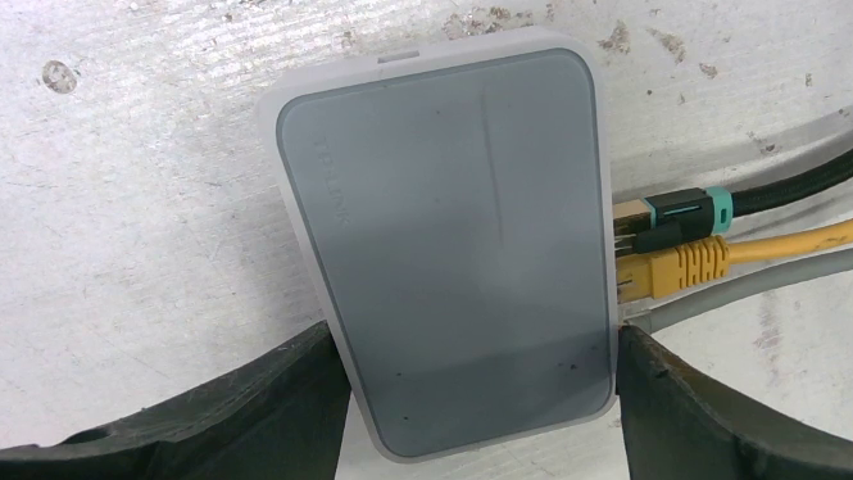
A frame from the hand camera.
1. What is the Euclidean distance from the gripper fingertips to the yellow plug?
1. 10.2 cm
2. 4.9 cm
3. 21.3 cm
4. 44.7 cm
2
